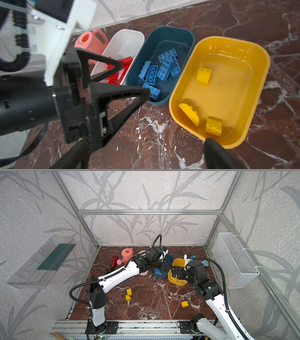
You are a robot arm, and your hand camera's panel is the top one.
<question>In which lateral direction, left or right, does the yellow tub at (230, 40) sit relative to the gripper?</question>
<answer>right</answer>
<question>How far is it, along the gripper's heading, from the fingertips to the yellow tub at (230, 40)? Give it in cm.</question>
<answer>26.7 centimeters</answer>
